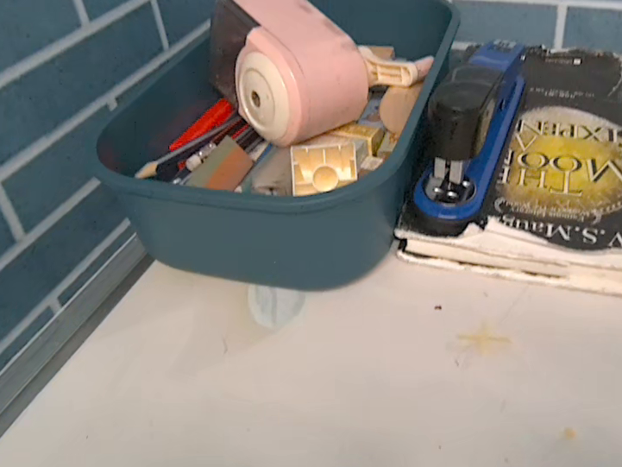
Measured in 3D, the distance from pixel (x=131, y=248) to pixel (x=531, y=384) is 22.3 cm.
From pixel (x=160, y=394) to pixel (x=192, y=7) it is 29.6 cm.
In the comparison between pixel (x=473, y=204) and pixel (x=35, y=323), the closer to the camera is pixel (x=473, y=204).
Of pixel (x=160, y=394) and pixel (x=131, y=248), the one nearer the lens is pixel (x=160, y=394).
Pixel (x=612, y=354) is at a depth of 23.7 cm.
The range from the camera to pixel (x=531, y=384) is 23.5 cm.
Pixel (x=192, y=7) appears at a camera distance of 45.6 cm.
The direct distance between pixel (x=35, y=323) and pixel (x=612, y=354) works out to 31.1 cm.
